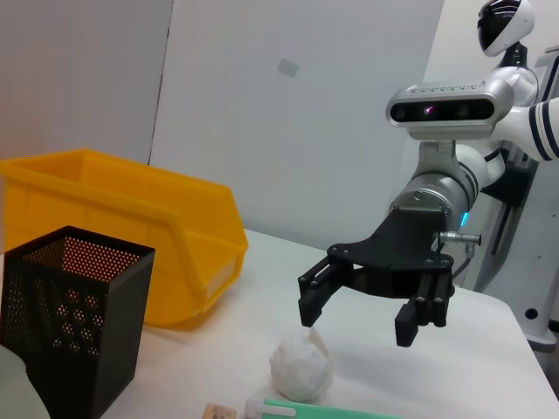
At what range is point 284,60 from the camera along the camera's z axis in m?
0.840

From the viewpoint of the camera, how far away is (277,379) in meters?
0.447

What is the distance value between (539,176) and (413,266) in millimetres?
1777

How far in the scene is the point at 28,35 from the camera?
542mm

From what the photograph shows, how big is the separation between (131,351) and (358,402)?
0.649 feet

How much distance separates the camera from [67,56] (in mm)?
614

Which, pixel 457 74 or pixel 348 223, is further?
pixel 457 74

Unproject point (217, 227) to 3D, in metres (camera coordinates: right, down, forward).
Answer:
(-0.062, 0.018, 0.595)

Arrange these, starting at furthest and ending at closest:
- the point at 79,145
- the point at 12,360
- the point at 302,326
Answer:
the point at 79,145, the point at 302,326, the point at 12,360

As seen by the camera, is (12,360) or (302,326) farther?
(302,326)

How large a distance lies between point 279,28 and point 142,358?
569 mm

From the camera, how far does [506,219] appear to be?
204.9cm

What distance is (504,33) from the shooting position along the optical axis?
77.65 inches

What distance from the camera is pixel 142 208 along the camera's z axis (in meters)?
0.465

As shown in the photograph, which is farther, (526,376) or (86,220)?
(526,376)

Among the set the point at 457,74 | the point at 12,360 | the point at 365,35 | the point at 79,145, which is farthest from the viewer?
the point at 457,74

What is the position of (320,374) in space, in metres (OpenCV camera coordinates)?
(0.039, 0.134, 0.438)

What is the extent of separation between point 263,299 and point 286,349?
0.173 m

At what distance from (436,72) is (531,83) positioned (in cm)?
67.0

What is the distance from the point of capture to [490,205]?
7.157 ft

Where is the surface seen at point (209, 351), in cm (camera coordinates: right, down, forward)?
(-5.9, 12.8, 48.7)

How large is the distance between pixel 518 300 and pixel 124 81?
177.6cm

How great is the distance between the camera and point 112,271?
1.325 ft
